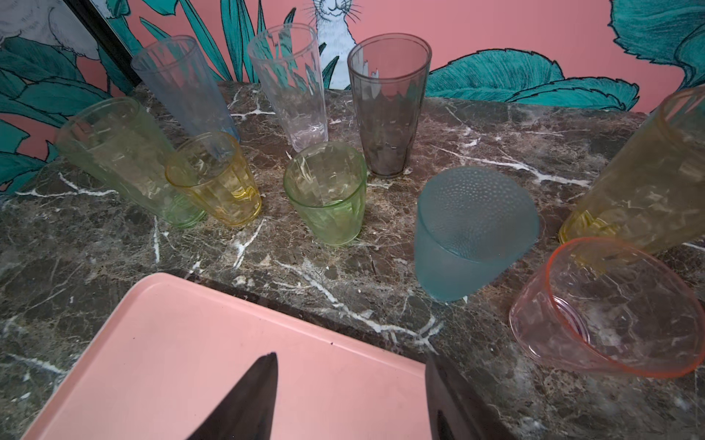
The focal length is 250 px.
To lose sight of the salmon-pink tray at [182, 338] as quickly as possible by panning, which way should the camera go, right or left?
right
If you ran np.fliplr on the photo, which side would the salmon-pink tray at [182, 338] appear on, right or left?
right
